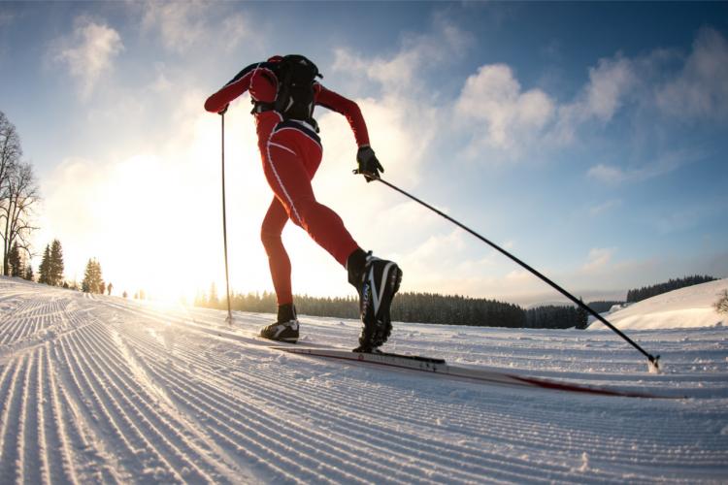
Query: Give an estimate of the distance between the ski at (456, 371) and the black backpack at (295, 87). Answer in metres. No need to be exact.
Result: That's roughly 1.6 m.
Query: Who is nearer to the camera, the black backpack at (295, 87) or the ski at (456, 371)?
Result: I'd say the ski.
